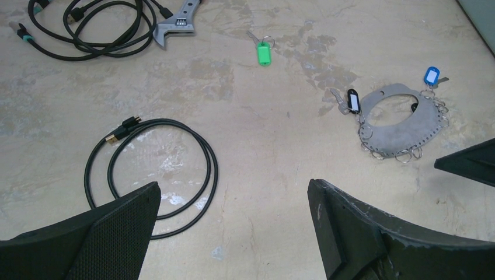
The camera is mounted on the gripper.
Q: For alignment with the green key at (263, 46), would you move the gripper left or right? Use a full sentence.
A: With respect to the fingers, the green key at (263, 46) is located on the right.
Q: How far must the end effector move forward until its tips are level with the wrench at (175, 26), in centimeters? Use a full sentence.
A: Depth-wise, along the approach, the wrench at (175, 26) lies in front of the fingers by 35.0 cm.
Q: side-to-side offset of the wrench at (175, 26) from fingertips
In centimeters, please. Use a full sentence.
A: Measured left/right from the fingertips, the wrench at (175, 26) sits 12.0 cm left.
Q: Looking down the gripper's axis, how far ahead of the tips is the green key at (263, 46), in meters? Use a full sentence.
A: The gripper's remaining advance to be level with the green key at (263, 46) is 0.341 m.
